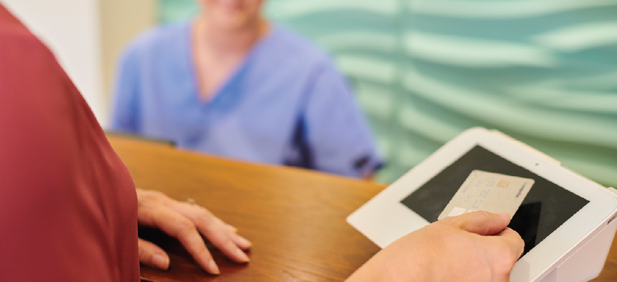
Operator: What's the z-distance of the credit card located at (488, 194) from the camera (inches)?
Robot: 18.6in
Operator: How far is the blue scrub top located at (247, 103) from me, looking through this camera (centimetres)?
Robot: 108.8cm
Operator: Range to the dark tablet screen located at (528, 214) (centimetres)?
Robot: 45.4cm
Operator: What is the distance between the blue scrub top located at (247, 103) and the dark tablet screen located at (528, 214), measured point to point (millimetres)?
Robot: 702mm
